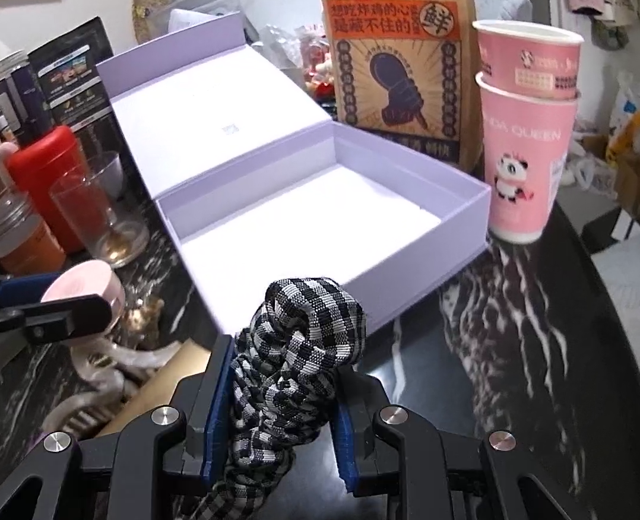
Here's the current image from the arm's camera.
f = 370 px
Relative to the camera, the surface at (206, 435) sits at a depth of 2.8 inches.
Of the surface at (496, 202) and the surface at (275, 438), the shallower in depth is the surface at (275, 438).
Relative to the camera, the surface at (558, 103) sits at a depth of 7.6 inches.
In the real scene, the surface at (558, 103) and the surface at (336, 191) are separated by 9.8 inches, point to point.
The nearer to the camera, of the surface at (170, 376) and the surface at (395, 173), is the surface at (170, 376).
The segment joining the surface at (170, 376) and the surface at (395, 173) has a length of 10.9 inches.
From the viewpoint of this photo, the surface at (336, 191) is 15.4 inches away.
